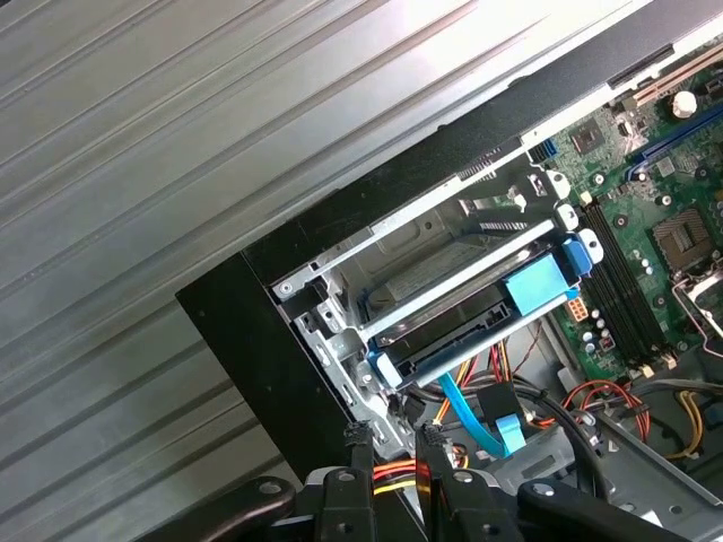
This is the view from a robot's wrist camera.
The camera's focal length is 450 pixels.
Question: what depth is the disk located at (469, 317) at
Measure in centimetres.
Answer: 22.4 cm.

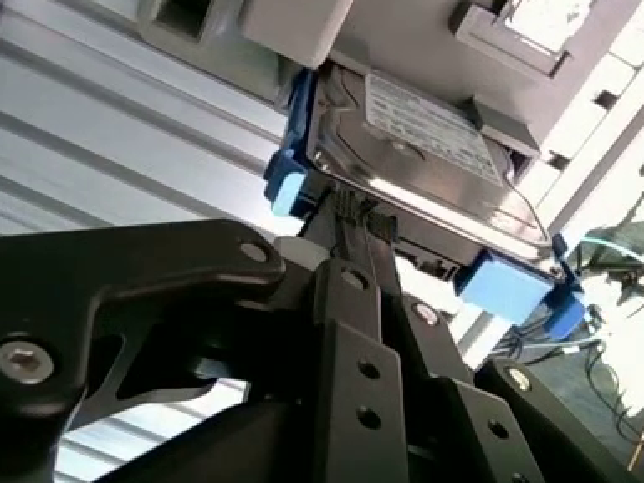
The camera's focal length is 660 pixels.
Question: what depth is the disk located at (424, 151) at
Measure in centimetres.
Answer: 25.7 cm.

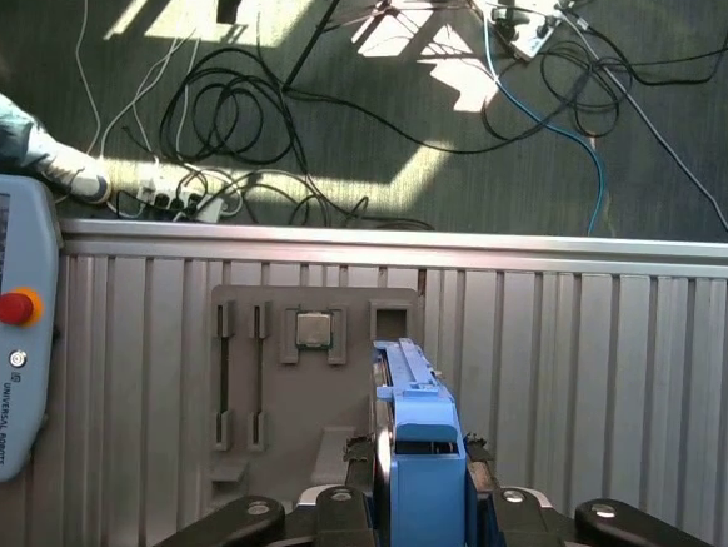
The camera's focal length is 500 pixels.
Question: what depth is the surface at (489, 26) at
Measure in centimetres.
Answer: 132.4 cm.

